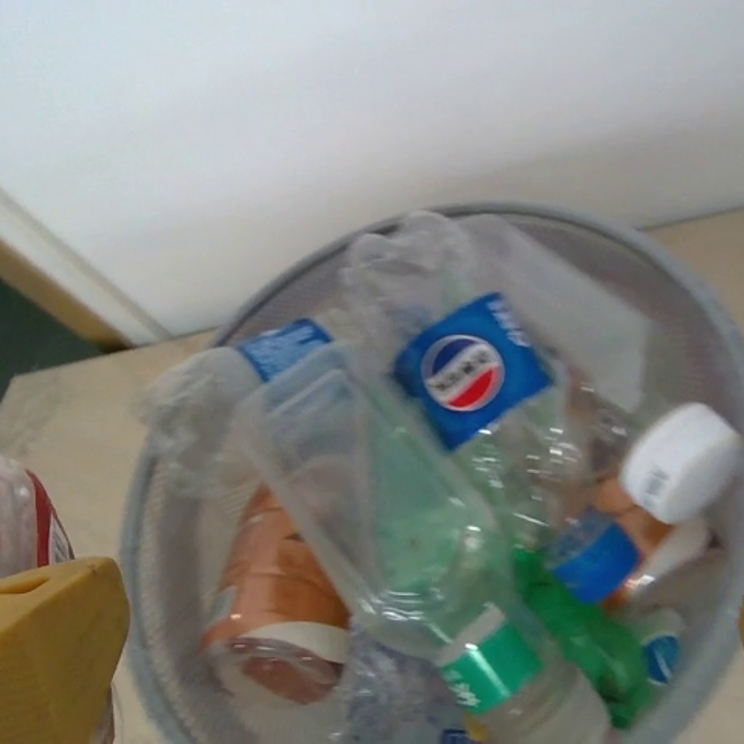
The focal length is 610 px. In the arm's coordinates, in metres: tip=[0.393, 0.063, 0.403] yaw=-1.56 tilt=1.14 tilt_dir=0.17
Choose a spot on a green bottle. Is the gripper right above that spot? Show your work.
Green bottle: pixel (575, 639)
Spot straight below the gripper: (579, 713)
Gap right in the picture ~ 0.001 m
Gap up in the picture ~ 0.023 m
Picture right, in the arm's axes = (cos(yaw), sin(yaw)) = (cos(-1.56), sin(-1.56)) = (0.011, -1.000)
Picture up, in the arm's axes = (-sin(yaw), cos(yaw)) = (1.000, 0.011)
Move = gap right * picture right + gap up * picture up = 0.001 * (0.011, -1.000) + 0.023 * (1.000, 0.011) = (0.023, -0.001) m
New position = tip + move = (0.393, 0.063) + (0.023, -0.001) = (0.416, 0.062) m
Length of the move = sqrt(0.023**2 + (-0.001)**2) = 0.023 m
Lined up (within 0.02 m)? 0.023 >= 0.02, so no
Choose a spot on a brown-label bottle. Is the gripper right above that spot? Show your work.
Brown-label bottle: pixel (254, 597)
Spot straight below the gripper: (579, 713)
Gap right in the picture ~ -0.119 m
Gap up in the picture ~ 0.042 m
Picture right, in the arm's axes = (cos(yaw), sin(yaw)) = (cos(-1.56), sin(-1.56)) = (0.011, -1.000)
Picture up, in the arm's axes = (-sin(yaw), cos(yaw)) = (1.000, 0.011)
Move = gap right * picture right + gap up * picture up = -0.119 * (0.011, -1.000) + 0.042 * (1.000, 0.011) = (0.041, 0.119) m
New position = tip + move = (0.393, 0.063) + (0.041, 0.119) = (0.434, 0.182) m
Length of the move = sqrt(0.041**2 + 0.119**2) = 0.126 m
Lined up (within 0.02 m)? 0.126 >= 0.02, so no
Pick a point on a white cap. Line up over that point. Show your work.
White cap: pixel (684, 461)
Spot straight below the gripper: (579, 713)
Gap right in the picture ~ 0.049 m
Gap up in the picture ~ 0.065 m
Picture right, in the arm's axes = (cos(yaw), sin(yaw)) = (cos(-1.56), sin(-1.56)) = (0.011, -1.000)
Picture up, in the arm's axes = (-sin(yaw), cos(yaw)) = (1.000, 0.011)
Move = gap right * picture right + gap up * picture up = 0.049 * (0.011, -1.000) + 0.065 * (1.000, 0.011) = (0.066, -0.048) m
New position = tip + move = (0.393, 0.063) + (0.066, -0.048) = (0.459, 0.015) m
Length of the move = sqrt(0.066**2 + (-0.048)**2) = 0.082 m
Lined up before the move (within 0.02 m)? 0.082 >= 0.02, so no
